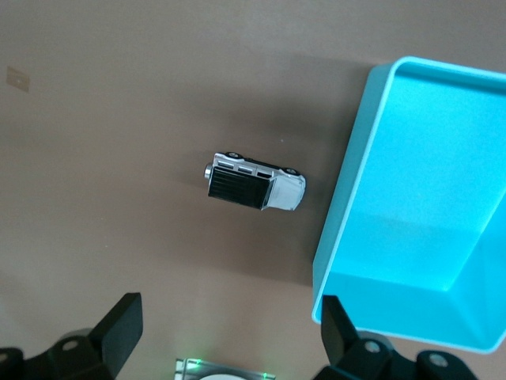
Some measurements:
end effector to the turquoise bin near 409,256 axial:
28.5 centimeters.
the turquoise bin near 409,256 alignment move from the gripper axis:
24.7 centimeters to the right; 7.3 centimeters down.
